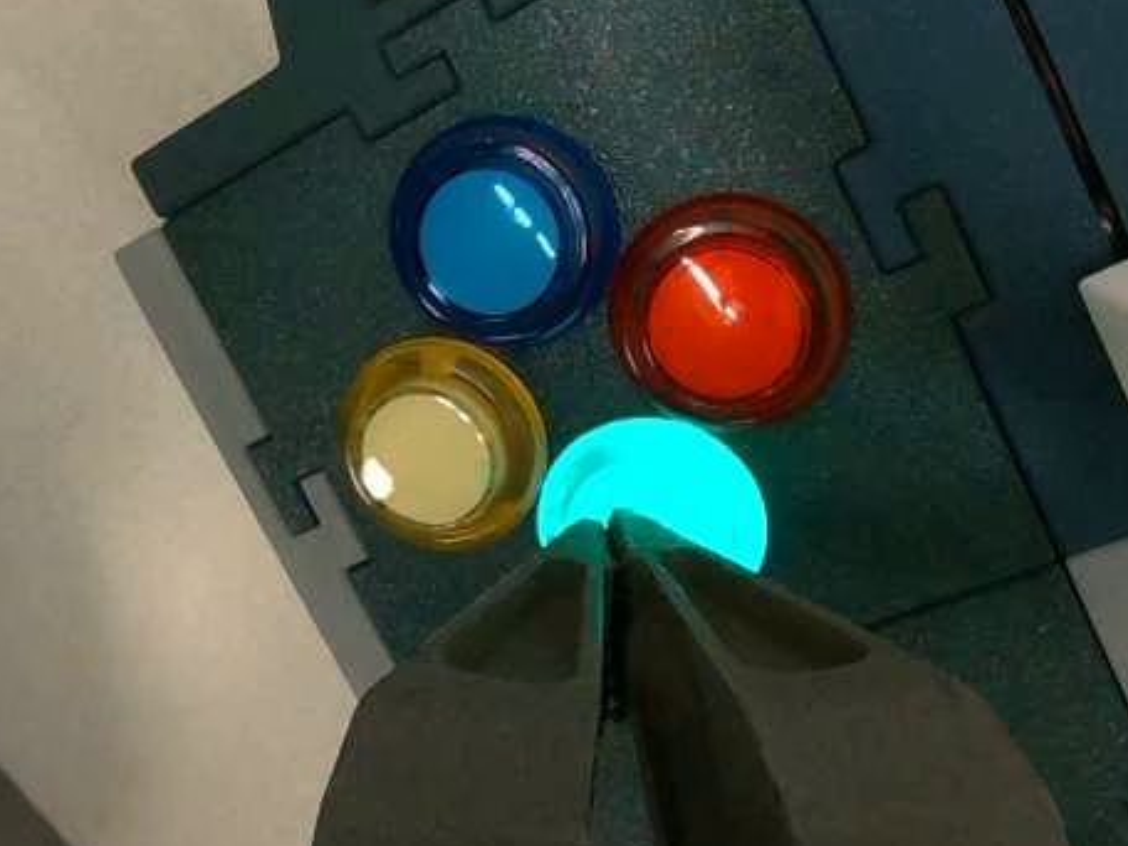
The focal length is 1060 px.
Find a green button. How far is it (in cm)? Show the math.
Position in the image: (654, 483)
Opposite edges: (548, 473), (763, 501)
Size in pixels = sqrt((763 - 548)^2 + (501 - 473)^2) = 217 px
Actual size ≈ 3.1 cm
Depth = focal length * actual size / size in pixels = 1060 * 3.1 / 217 = 15.1 cm
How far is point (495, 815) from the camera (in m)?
0.070
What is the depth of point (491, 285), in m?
0.143
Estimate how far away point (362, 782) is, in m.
0.072
